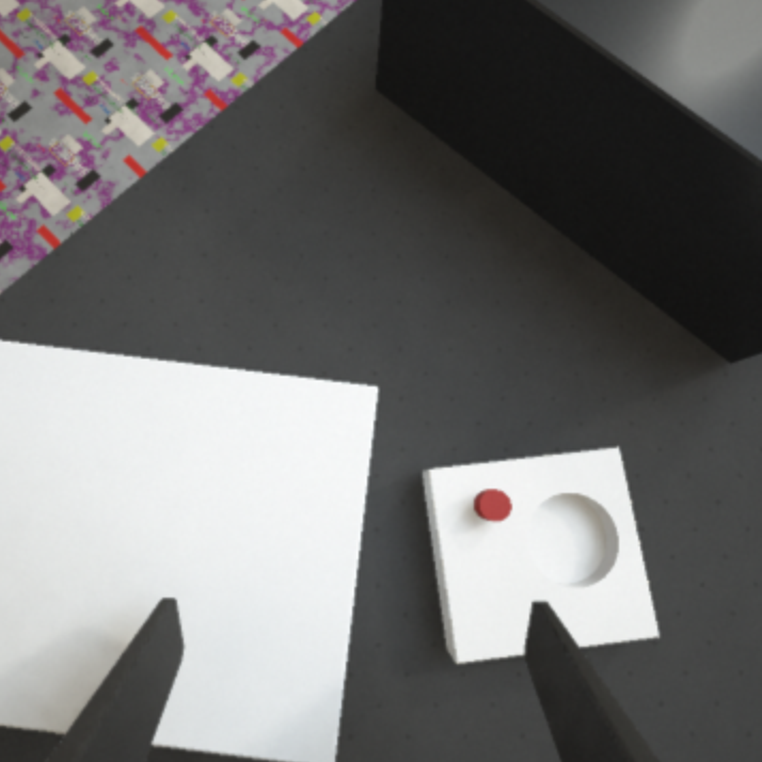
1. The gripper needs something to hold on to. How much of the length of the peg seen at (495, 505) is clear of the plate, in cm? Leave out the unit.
0.7
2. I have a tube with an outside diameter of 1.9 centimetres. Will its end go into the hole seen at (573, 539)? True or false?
true
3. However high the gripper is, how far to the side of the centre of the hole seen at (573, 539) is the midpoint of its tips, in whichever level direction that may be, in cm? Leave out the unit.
6.8
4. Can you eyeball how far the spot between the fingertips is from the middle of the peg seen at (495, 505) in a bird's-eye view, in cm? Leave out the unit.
4.8
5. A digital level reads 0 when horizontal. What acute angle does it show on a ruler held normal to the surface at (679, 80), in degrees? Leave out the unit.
90
